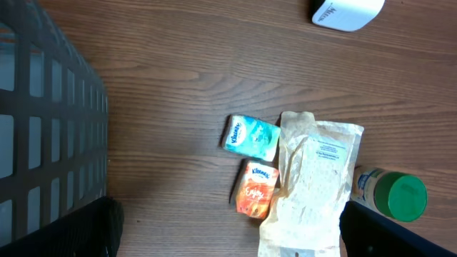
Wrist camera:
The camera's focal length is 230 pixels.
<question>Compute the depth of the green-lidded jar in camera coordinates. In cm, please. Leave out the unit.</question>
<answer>31</answer>
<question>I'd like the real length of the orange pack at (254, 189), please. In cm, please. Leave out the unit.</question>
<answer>8</answer>
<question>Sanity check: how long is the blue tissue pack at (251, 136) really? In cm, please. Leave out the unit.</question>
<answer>8</answer>
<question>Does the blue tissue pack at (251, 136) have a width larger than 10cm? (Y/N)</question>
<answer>N.</answer>
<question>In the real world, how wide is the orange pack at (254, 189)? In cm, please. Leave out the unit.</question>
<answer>5</answer>
